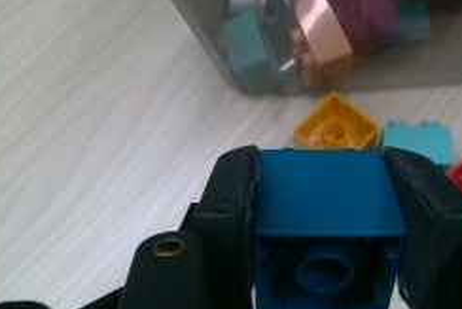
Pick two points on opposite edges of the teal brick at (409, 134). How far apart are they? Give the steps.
Actual size ≈ 3.3 cm
Opposite edges: (383, 127), (452, 147)
Size in the image = √((452 - 383)² + (147 - 127)²) = 72 px
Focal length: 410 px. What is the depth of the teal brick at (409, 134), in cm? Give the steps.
Distance from the camera = focal length · actual size / size in the image = 410 · 3.3 / 72 = 18.8 cm
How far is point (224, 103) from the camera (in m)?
0.248
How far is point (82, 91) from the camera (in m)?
0.261
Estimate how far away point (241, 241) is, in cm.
7.7
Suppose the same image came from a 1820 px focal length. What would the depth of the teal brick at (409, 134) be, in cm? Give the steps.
Distance from the camera = focal length · actual size / size in the image = 1820 · 3.3 / 72 = 83.4 cm
